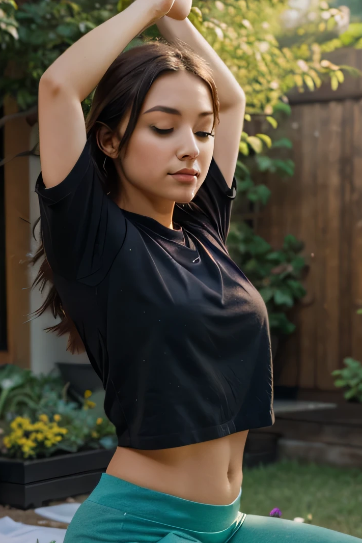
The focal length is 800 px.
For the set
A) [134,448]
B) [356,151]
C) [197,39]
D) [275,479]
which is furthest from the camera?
[356,151]

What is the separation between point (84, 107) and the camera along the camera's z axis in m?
2.10

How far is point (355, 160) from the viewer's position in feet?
18.0

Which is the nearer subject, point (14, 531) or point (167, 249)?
point (167, 249)

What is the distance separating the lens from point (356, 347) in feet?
17.6

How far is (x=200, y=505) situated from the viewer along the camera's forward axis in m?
1.67

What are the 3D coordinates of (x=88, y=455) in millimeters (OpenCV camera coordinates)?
(-472, 938, 4015)

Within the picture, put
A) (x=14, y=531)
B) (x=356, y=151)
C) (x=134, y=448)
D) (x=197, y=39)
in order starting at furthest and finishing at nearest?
1. (x=356, y=151)
2. (x=14, y=531)
3. (x=197, y=39)
4. (x=134, y=448)

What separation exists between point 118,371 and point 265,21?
435 centimetres

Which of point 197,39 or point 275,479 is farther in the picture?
point 275,479

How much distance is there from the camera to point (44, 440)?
3.93 meters

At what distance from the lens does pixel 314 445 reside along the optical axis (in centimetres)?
490

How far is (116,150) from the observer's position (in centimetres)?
174

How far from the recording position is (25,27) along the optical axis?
160 inches

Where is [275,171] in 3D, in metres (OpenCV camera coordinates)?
(0.67, -0.72, 5.76)

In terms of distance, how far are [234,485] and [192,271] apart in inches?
19.3

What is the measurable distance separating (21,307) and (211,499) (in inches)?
138

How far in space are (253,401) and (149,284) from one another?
1.24 feet

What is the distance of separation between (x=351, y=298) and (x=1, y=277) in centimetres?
234

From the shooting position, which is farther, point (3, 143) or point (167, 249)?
point (3, 143)

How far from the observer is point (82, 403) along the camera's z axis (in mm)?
4771

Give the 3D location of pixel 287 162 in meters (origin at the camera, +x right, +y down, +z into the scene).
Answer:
(0.74, -0.75, 5.58)

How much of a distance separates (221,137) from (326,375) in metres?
3.68
